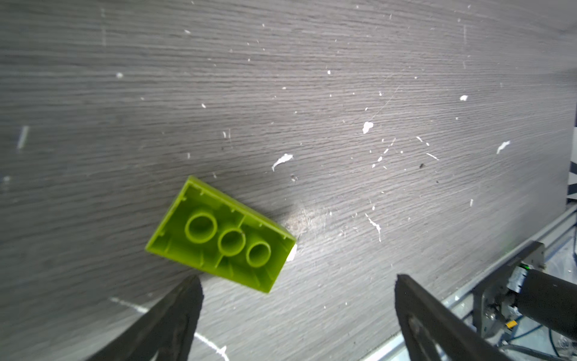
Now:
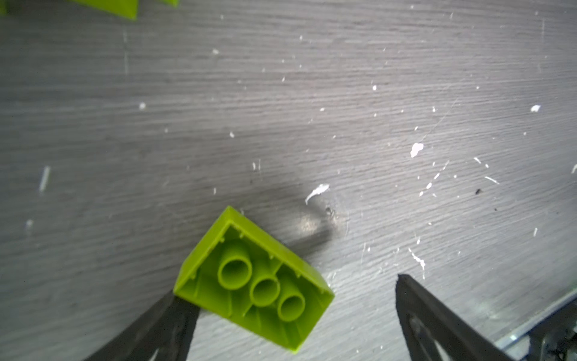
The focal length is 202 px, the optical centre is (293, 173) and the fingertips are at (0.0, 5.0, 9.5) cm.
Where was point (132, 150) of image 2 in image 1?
[110, 114]
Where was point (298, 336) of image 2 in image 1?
[269, 279]
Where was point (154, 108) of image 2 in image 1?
[131, 78]
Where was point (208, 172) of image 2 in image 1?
[182, 138]
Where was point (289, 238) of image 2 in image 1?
[259, 201]
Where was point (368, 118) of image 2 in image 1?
[325, 97]
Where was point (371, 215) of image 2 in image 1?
[331, 183]
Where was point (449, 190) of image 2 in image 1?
[397, 163]
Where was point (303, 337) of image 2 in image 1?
[273, 279]
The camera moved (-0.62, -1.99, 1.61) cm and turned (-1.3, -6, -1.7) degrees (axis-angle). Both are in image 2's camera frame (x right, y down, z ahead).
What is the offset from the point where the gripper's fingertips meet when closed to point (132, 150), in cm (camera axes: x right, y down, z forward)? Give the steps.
In image 1: (110, 114)
Lens distortion: small, but non-square pixels can throw off triangulation
Depth ≈ 8.0 cm
Right of the camera = (x − centre x) × depth ÷ focal length = (132 − 293) × 8.0 ÷ 202 = -6.4 cm
Down from the camera = (y − centre y) × depth ÷ focal length = (150 − 173) × 8.0 ÷ 202 = -0.9 cm
Offset = (right, down, depth) − fingertips = (-6.4, -0.9, 8.0) − (0.0, 5.0, 9.5) = (-6.4, -5.9, -1.5) cm
Between the fingers? no
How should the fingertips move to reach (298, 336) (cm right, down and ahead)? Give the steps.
In image 1: (269, 279)
Lens distortion: small
With the camera's turn undone = (269, 279) rotated by (1.3, 6, 1.7) degrees = (287, 272)
Shift in y = 272 − 336 = -64 px
Pixels from centre = 272 − 173 = 99 px
Depth = (focal length × move down − pixels from centre × move ahead) ÷ shift = (202 × (-1.99) − 99 × 1.61) ÷ (-64) = (-401.98 − 159.39) ÷ (-64) = -561.37 ÷ (-64) = 8.8 cm
Right of the camera ≈ 0.2 cm
Down from the camera ≈ 6.7 cm
Offset = (right, down, depth) − fingertips = (0.2, 6.7, 8.8) − (0.0, 5.0, 9.5) = (0.2, 1.7, -0.7) cm
Between the fingers? maybe
